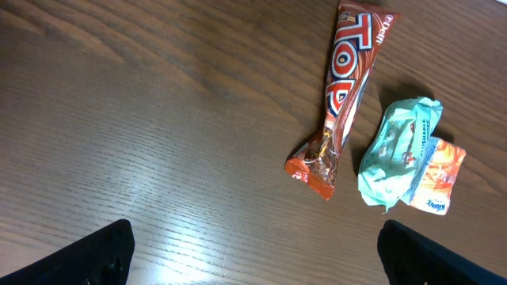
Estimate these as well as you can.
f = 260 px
How far is the fingertip position from the teal packet near [391, 161]?
a) 20.0 cm
b) 39.1 cm
c) 5.2 cm
d) 10.2 cm
a)
How far is it, along the gripper's heading, from the fingertips to the orange packet near [365, 20]?
a) 33.0 cm
b) 16.8 cm
c) 8.5 cm
b)
Robot, how far up or down in your own frame do you need to shift to line up with the orange packet near [365, 20]?
a) up by 7.0 cm
b) down by 7.0 cm
a)
Align with the orange packet near [365, 20]: left or right?
a) left
b) right
b)
